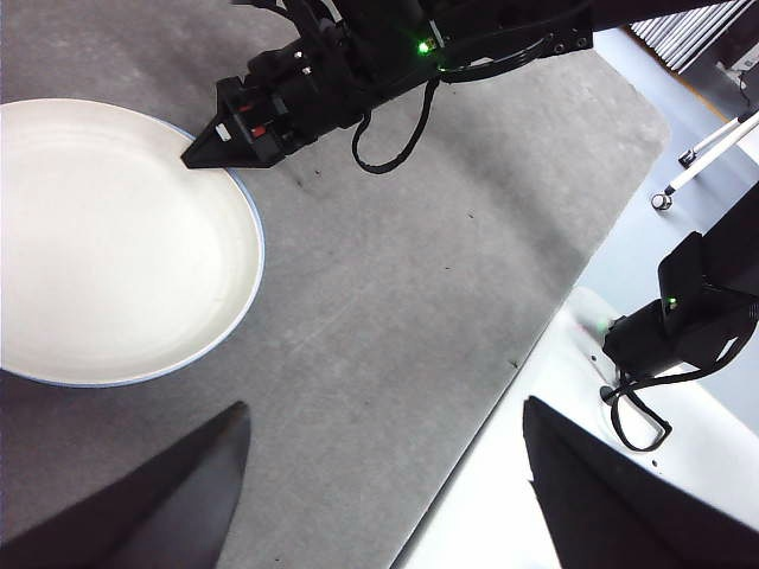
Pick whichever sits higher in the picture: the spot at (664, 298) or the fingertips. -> The spot at (664, 298)
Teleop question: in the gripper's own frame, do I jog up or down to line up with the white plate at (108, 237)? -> Down
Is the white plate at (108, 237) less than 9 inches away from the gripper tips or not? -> No
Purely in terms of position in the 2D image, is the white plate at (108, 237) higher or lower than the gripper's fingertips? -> Higher
